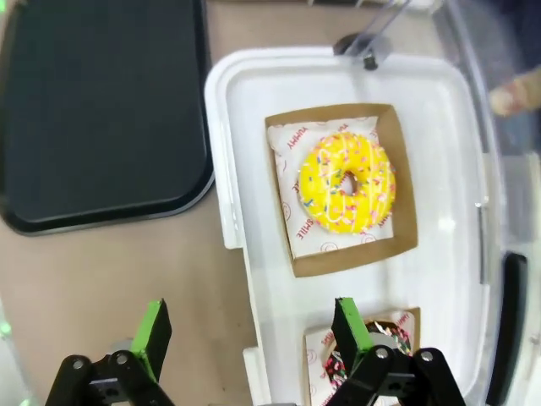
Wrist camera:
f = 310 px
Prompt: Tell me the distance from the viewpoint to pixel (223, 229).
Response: 26.0 cm

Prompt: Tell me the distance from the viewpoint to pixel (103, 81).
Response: 26.7 cm

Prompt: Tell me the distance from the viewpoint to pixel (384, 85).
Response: 30.3 cm

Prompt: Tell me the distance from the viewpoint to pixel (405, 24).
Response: 30.7 cm

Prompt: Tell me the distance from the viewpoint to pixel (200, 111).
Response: 28.1 cm

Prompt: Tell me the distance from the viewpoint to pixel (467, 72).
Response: 31.6 cm

